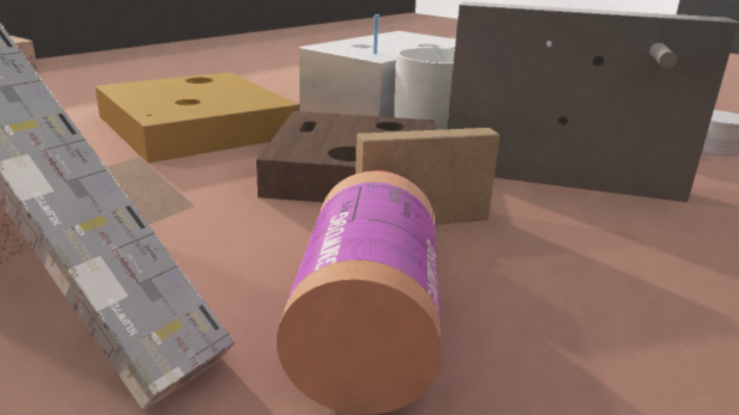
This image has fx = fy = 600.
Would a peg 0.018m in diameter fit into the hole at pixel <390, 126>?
Yes.
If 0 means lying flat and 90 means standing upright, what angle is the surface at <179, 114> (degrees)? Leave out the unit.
0
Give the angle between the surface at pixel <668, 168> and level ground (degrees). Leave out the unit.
90
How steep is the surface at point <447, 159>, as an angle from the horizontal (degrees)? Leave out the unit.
90
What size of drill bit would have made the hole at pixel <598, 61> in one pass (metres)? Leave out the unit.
0.008
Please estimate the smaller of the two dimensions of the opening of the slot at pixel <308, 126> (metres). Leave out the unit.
0.012
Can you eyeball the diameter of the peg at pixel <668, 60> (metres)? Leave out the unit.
0.011
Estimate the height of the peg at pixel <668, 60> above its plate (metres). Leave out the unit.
0.040
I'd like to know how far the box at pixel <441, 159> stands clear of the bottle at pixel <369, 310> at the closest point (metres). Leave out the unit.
0.005
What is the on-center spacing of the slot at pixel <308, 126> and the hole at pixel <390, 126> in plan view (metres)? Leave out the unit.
0.073
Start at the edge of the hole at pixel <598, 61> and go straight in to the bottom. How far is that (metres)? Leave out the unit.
0.008
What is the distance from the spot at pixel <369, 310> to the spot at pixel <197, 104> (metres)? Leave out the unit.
0.394
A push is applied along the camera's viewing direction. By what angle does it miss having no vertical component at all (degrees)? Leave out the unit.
25
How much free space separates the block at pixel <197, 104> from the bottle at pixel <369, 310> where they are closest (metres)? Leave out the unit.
0.204
